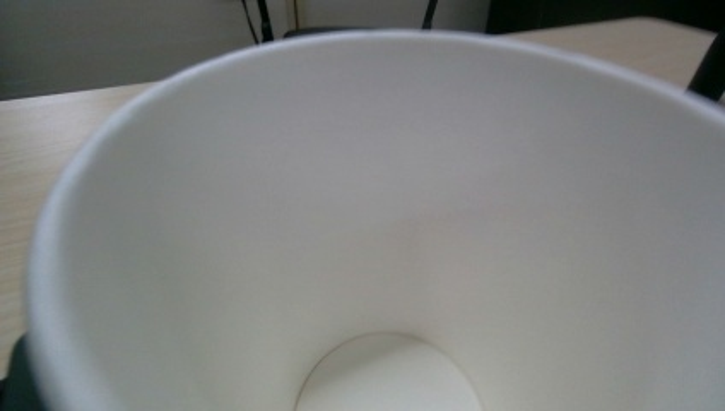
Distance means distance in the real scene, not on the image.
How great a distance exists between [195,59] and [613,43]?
1.23 meters

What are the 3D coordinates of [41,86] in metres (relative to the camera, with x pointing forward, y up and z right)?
(1.158, 0.373, -1.007)

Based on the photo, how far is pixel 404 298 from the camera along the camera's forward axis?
0.401 ft

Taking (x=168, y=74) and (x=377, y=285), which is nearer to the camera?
(x=377, y=285)

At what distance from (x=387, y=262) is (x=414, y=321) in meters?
0.03

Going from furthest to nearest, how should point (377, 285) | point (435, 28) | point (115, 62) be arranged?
point (435, 28) > point (115, 62) > point (377, 285)

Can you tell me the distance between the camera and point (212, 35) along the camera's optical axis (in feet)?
4.06

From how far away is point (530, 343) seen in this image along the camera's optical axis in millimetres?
93

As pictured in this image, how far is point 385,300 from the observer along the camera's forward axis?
4.84 inches

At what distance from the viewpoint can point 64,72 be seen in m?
1.16

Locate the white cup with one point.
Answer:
(377, 223)

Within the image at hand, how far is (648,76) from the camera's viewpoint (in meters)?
0.39

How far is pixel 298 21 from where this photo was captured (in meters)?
1.34

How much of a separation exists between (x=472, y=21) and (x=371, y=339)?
170.6 cm

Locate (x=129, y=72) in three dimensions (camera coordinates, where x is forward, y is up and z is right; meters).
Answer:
(1.218, 0.437, -0.769)

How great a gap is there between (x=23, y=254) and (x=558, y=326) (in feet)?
0.71

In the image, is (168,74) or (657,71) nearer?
(657,71)

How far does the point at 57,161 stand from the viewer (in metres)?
0.23
